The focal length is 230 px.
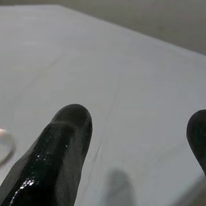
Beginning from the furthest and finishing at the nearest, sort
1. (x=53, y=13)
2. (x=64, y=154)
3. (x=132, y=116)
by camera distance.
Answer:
(x=53, y=13) > (x=132, y=116) > (x=64, y=154)

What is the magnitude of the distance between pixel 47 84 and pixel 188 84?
20.6 centimetres

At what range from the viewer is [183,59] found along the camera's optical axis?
424 millimetres

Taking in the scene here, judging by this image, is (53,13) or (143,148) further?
(53,13)

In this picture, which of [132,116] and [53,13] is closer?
[132,116]

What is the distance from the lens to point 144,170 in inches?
7.40

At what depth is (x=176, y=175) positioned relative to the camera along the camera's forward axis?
0.185 metres

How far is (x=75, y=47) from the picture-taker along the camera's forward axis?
1.442 feet

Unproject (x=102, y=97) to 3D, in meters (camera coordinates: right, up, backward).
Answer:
(0.000, 0.007, -0.286)

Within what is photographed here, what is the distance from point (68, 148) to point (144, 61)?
0.353 m

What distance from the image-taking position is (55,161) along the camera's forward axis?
6.4 cm

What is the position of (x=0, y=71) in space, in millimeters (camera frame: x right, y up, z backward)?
(-146, 46, -333)

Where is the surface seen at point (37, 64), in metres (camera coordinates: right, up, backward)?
(-0.103, 0.061, -0.361)

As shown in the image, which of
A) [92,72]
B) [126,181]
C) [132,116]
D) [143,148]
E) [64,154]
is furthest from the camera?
[92,72]

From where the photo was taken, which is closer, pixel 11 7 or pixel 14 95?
pixel 14 95

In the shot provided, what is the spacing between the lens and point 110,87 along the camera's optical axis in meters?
0.309

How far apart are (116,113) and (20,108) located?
106 millimetres

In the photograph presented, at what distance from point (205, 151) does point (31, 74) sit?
0.948ft

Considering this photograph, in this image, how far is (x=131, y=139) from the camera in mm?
220

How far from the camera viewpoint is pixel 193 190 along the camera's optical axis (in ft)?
0.601

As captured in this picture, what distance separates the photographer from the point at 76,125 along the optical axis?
84 millimetres

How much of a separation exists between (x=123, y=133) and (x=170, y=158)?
0.175ft

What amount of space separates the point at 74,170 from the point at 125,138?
147 mm
